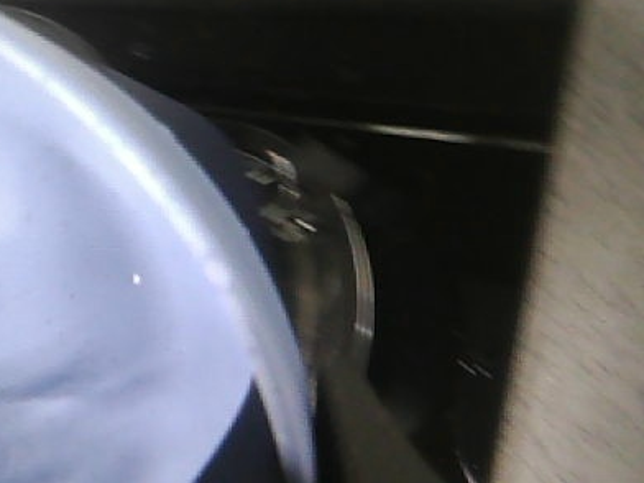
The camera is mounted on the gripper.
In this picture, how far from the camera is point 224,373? ~13.5 cm.
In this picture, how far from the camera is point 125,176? ~13.8 cm.
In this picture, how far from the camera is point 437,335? ~32.9 cm.
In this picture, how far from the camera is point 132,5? ~45.4 cm.
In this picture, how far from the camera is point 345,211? ~34.5 cm.
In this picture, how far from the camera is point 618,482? ~28.9 cm.
